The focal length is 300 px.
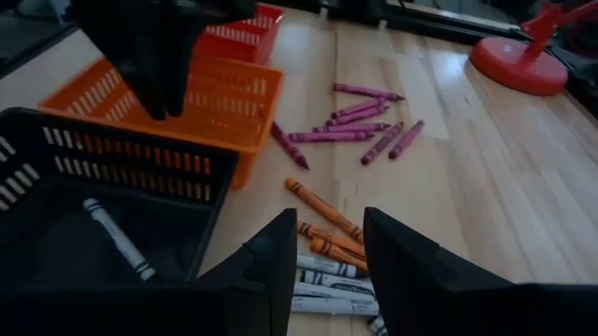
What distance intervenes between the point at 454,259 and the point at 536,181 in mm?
331

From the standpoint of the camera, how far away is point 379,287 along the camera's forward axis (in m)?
0.09

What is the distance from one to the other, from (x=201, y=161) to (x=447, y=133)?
0.925ft

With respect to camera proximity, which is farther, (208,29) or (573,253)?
(208,29)

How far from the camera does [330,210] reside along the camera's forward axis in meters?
0.24

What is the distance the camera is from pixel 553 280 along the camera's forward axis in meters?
0.24

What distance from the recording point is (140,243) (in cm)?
20.2

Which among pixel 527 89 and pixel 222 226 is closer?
pixel 222 226

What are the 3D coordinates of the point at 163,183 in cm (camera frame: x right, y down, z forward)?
(-10.1, 1.1, 22.2)

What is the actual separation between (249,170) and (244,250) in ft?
0.52

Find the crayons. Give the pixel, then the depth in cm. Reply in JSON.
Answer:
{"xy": [350, 126], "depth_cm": 32.0}

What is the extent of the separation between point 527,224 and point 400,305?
27.1 cm

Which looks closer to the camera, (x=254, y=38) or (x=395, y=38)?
(x=254, y=38)

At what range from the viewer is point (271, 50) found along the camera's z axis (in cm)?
40.4

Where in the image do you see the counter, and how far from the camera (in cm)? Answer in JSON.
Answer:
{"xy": [485, 188], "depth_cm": 29.9}

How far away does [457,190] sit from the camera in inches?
11.39

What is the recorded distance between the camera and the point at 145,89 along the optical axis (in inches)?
8.16

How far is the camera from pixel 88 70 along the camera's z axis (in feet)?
0.76

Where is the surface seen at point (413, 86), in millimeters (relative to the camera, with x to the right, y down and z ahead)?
(153, -114, 417)

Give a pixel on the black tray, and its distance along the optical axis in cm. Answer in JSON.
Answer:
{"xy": [56, 202], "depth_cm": 21.2}
